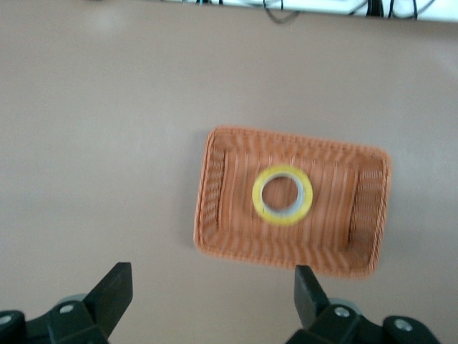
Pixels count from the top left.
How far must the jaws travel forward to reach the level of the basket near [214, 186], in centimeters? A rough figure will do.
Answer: 39 centimeters
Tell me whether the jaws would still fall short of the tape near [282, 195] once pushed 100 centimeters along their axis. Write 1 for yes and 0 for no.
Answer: 0
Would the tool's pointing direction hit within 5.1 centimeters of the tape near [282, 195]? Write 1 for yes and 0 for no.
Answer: 0
